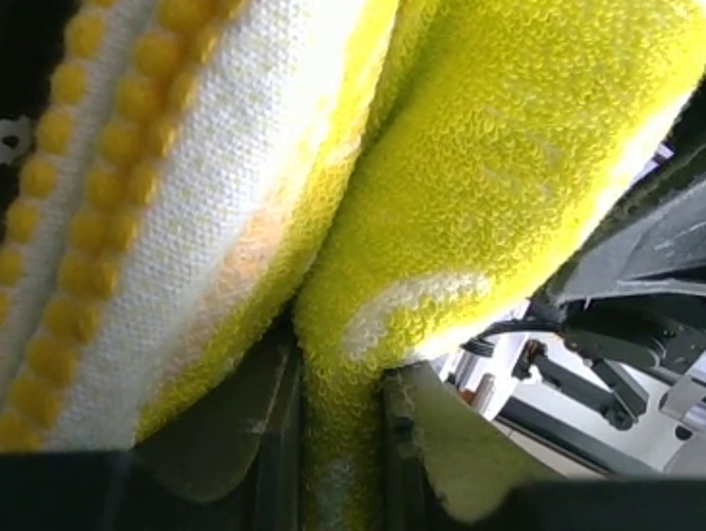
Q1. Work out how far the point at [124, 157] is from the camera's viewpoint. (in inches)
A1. Around 3.6 inches

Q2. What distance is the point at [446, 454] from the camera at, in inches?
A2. Around 3.3 inches

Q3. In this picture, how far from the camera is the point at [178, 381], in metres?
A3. Around 0.106 metres

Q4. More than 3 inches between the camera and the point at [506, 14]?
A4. Yes

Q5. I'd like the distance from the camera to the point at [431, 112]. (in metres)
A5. Around 0.111 metres

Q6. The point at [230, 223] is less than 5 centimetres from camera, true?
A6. No

